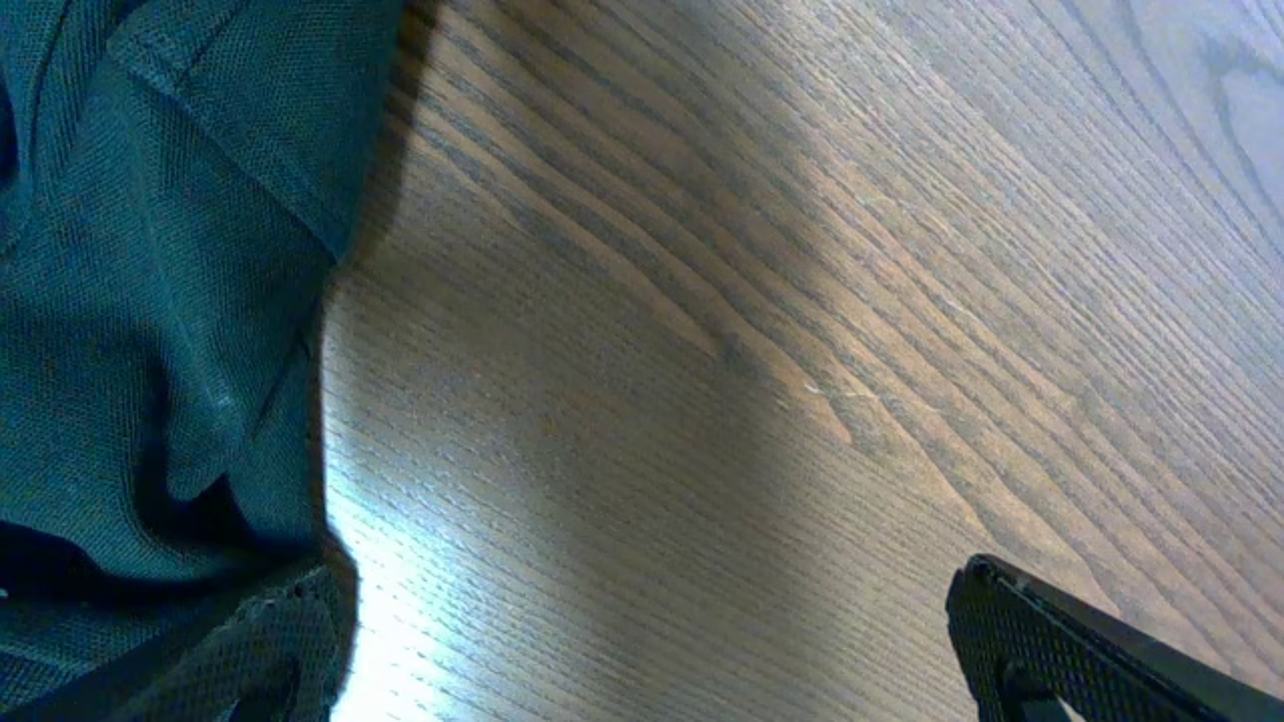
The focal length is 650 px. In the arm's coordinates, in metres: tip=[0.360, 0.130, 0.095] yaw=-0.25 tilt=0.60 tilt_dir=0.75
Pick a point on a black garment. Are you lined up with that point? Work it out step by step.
Black garment: pixel (163, 301)
Going straight down, the gripper lands at: (520, 486)
Gap right in the image ≈ -0.082 m
Gap up in the image ≈ 0.047 m
Image right, in the arm's axes = (cos(yaw), sin(yaw)) = (cos(-0.25), sin(-0.25)) = (0.969, -0.247)
Image up, in the arm's axes = (-sin(yaw), cos(yaw)) = (0.247, 0.969)
Move = gap right × image right + gap up × image up = -0.082 × (0.969, -0.247) + 0.047 × (0.247, 0.969) = (-0.068, 0.066) m
Goal = tip + move = (0.360, 0.130) + (-0.068, 0.066) = (0.292, 0.196) m
Distance to move = √((-0.068)² + 0.066²) = 0.095 m
Lined up (within 0.02 m)? 0.095 ≥ 0.02, so no
